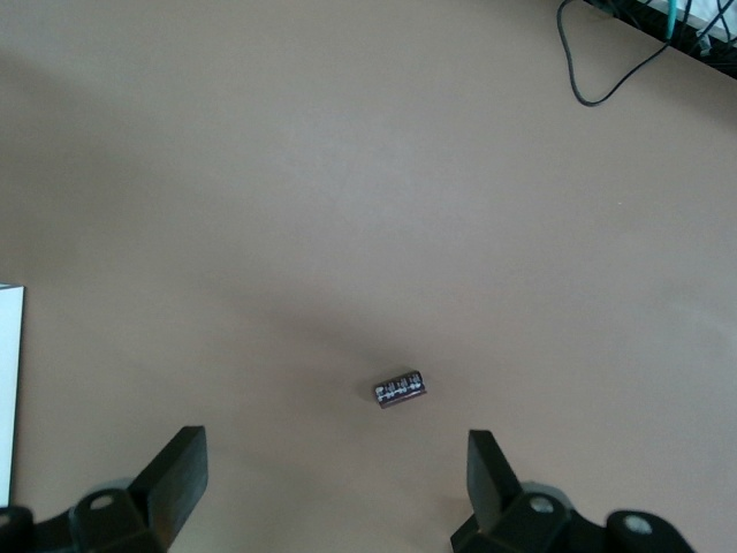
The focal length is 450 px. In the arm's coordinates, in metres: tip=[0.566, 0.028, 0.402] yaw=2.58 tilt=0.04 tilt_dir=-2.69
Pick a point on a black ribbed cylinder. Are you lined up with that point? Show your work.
Black ribbed cylinder: pixel (401, 387)
Going straight down, the gripper lands at: (352, 300)
Error right in the picture ≈ 0.059 m
Error up in the picture ≈ -0.108 m
Picture right, in the arm's axes = (cos(yaw), sin(yaw)) = (cos(2.58), sin(2.58)) = (-0.846, 0.533)
Picture up, in the arm's axes = (-sin(yaw), cos(yaw)) = (-0.533, -0.846)
Move = error right * picture right + error up * picture up = 0.059 * (-0.846, 0.533) + (-0.108) * (-0.533, -0.846) = (0.008, 0.123) m
Target = tip + move = (0.566, 0.028) + (0.008, 0.123) = (0.574, 0.151) m
Distance to move = sqrt(0.008^2 + 0.123^2) = 0.123 m
Lined up (within 0.02 m)? 0.123 >= 0.02, so no
